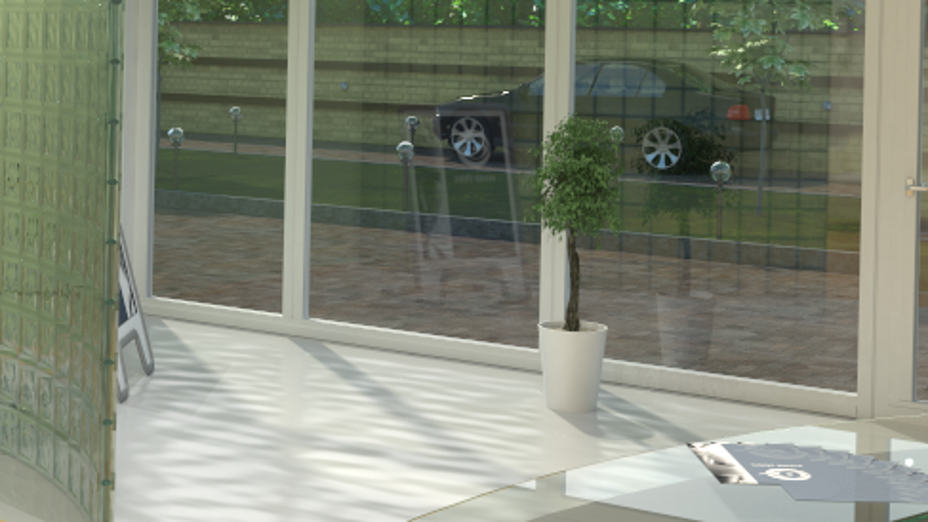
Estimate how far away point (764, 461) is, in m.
2.26
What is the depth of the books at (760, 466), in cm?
226.0
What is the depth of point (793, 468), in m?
2.25
